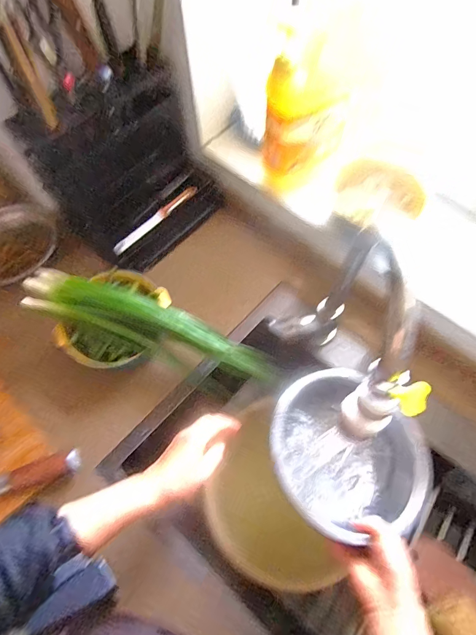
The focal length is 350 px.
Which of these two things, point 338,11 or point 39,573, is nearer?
point 39,573

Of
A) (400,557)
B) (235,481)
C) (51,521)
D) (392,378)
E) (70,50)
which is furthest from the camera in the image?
(235,481)

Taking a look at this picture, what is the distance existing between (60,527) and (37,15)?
0.574m

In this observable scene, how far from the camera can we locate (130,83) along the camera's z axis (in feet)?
1.873

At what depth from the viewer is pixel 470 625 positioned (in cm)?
43.3

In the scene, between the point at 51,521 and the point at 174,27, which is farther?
the point at 174,27

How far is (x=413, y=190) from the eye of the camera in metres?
0.558

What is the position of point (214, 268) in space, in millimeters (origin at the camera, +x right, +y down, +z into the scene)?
(-49, -105, 758)

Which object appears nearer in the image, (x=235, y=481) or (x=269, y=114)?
(x=269, y=114)

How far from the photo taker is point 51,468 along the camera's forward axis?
494 millimetres

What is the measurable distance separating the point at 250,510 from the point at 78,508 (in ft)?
1.090

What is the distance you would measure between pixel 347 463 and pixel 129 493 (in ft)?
1.059

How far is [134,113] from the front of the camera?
0.601m

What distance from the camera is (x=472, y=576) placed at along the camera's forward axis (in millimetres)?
515

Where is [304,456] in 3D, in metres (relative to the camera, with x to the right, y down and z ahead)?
(0.099, 0.208, 0.506)

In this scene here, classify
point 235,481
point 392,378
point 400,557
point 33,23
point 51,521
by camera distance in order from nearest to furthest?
point 392,378, point 51,521, point 400,557, point 33,23, point 235,481

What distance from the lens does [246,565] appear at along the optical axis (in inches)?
21.33

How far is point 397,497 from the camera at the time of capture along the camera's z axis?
46.9 centimetres

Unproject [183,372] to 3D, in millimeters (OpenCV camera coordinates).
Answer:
(-89, 93, 579)

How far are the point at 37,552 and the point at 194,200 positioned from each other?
588 mm

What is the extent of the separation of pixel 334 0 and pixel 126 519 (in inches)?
34.85

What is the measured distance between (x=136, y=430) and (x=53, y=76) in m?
0.505

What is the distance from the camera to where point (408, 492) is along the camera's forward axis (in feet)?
1.528
